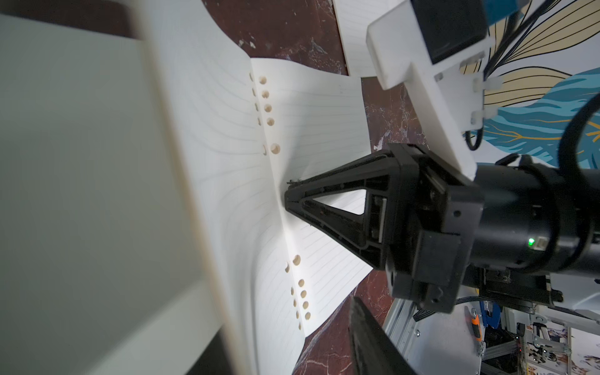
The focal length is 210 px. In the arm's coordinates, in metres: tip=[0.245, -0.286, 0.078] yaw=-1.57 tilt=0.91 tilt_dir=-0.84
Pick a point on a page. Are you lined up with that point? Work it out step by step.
Page: pixel (311, 102)
Spot straight below the gripper: (234, 273)
Gap right in the image: about 0.071 m
Gap up in the image: about 0.133 m
Image right, in the arm's axes = (cos(yaw), sin(yaw)) = (cos(-1.57), sin(-1.57)) = (0.001, -1.000)
Image up, in the arm's axes = (-sin(yaw), cos(yaw)) = (1.000, 0.001)
Move = gap right * image right + gap up * image up = 0.071 * (0.001, -1.000) + 0.133 * (1.000, 0.001) = (0.133, -0.071) m
New position = tip + move = (0.245, -0.286) + (0.133, -0.071) = (0.378, -0.357) m
Length of the move = sqrt(0.133^2 + (-0.071)^2) = 0.151 m
Lined up (within 0.02 m)? 0.151 >= 0.02, so no
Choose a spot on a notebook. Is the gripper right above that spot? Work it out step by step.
Notebook: pixel (267, 121)
Spot straight below the gripper: (234, 273)
Gap right in the image: about 0.025 m
Gap up in the image: about 0.104 m
Image right, in the arm's axes = (cos(yaw), sin(yaw)) = (cos(-1.57), sin(-1.57)) = (0.001, -1.000)
Image up, in the arm's axes = (-sin(yaw), cos(yaw)) = (1.000, 0.001)
Move = gap right * image right + gap up * image up = 0.025 * (0.001, -1.000) + 0.104 * (1.000, 0.001) = (0.104, -0.025) m
New position = tip + move = (0.245, -0.286) + (0.104, -0.025) = (0.349, -0.311) m
Length of the move = sqrt(0.104^2 + (-0.025)^2) = 0.107 m
Lined up (within 0.02 m)? 0.107 >= 0.02, so no
